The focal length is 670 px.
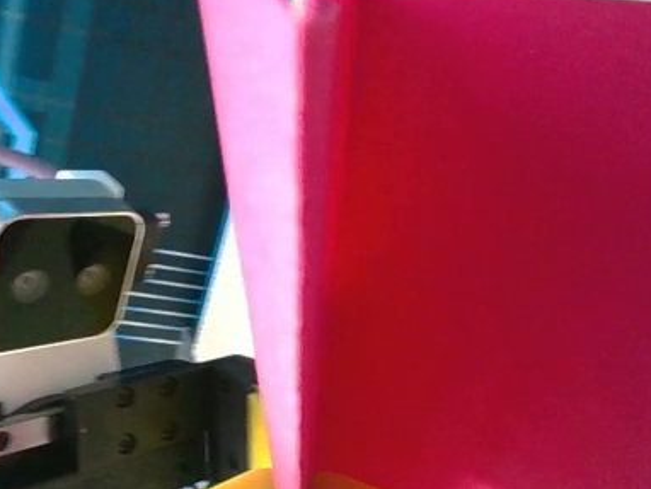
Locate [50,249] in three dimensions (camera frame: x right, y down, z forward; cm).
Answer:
(-7.2, 0.1, 17.1)

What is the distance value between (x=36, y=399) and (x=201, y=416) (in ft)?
0.179

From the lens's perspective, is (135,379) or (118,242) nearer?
(118,242)

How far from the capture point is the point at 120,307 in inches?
7.80

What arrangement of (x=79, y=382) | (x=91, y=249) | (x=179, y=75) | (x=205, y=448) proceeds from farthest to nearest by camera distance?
(x=179, y=75) → (x=205, y=448) → (x=79, y=382) → (x=91, y=249)

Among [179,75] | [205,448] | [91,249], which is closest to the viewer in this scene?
[91,249]

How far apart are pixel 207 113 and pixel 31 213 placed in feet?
1.756

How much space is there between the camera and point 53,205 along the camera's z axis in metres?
0.169

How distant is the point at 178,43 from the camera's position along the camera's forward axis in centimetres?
64.7

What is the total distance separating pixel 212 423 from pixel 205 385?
0.014 m

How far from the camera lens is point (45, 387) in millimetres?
197

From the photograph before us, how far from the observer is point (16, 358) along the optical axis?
0.617ft

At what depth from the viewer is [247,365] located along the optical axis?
0.754 ft

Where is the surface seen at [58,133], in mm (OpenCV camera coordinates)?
(-259, -107, 634)

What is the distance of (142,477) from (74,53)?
1.681ft

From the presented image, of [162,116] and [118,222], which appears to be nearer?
[118,222]

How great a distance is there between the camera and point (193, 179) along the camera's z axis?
69.6 centimetres

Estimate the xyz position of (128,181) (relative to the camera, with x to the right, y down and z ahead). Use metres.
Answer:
(-0.201, -0.064, 0.670)

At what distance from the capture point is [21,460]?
0.186m

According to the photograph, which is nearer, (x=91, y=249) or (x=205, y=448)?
(x=91, y=249)

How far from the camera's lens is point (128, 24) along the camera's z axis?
2.051ft

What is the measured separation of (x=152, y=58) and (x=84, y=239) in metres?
0.510

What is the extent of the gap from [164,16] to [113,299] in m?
0.507
